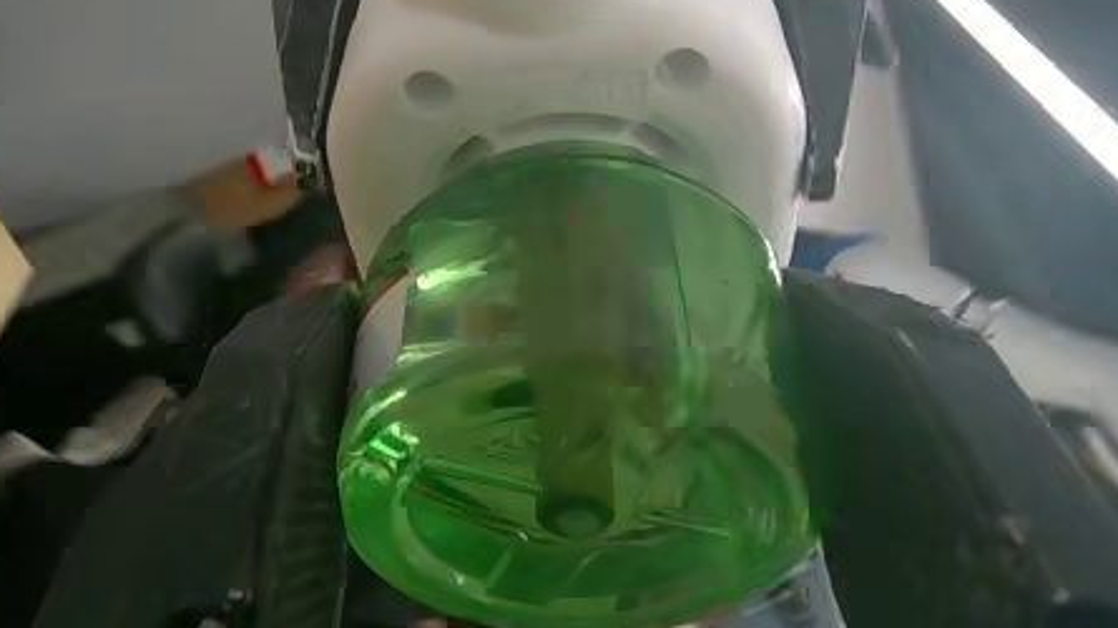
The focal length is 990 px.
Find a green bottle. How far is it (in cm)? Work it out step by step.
Location: (569, 463)
Opposite edges: (346, 420), (770, 365)
Apparent size = √((770 - 346)² + (420 - 365)²) = 428 px
Actual size ≈ 3.5 cm
Depth = focal length · actual size / apparent size = 990 · 3.5 / 428 = 8.1 cm
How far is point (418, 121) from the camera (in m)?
0.11
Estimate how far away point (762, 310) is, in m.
0.09
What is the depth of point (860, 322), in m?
0.08
